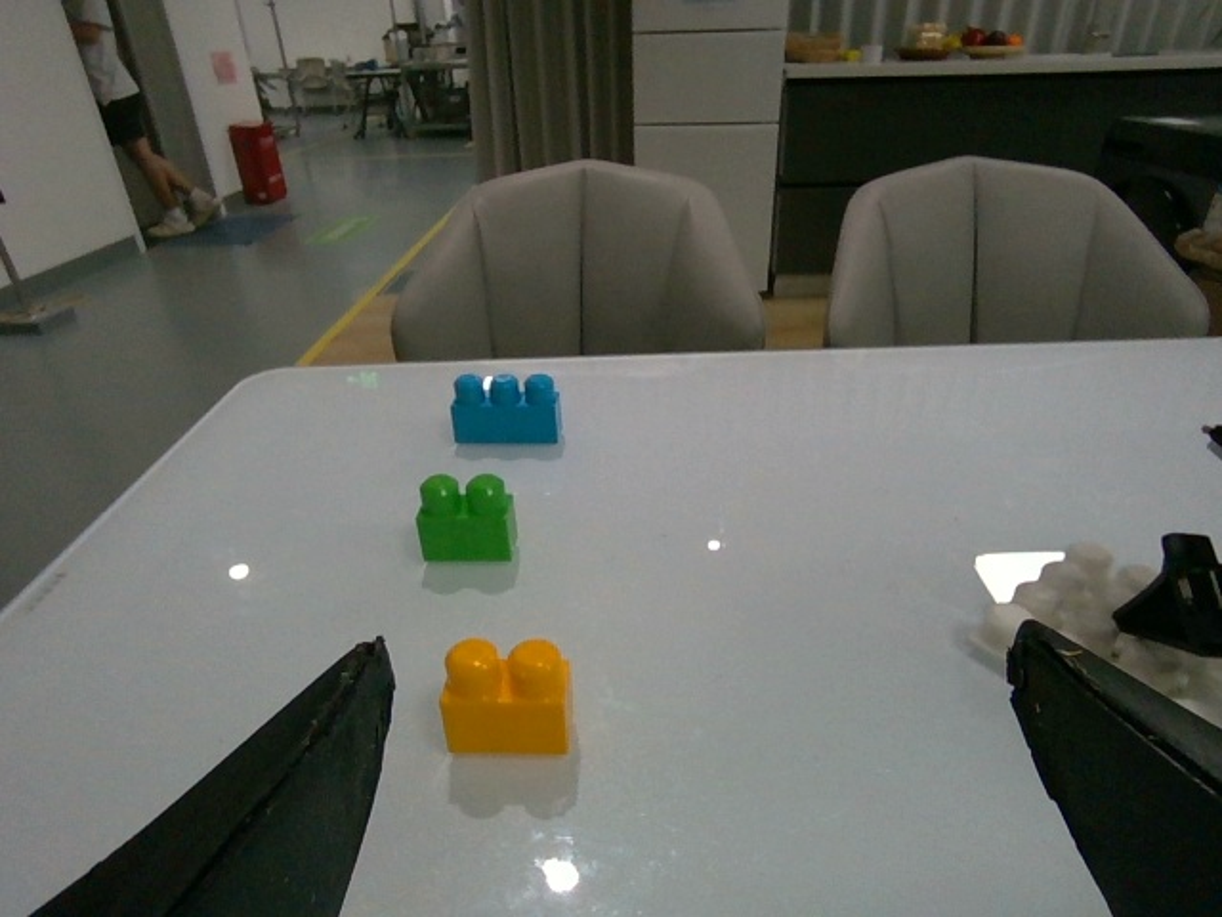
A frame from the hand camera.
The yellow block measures 66 mm across.
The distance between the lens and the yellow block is 388 mm.
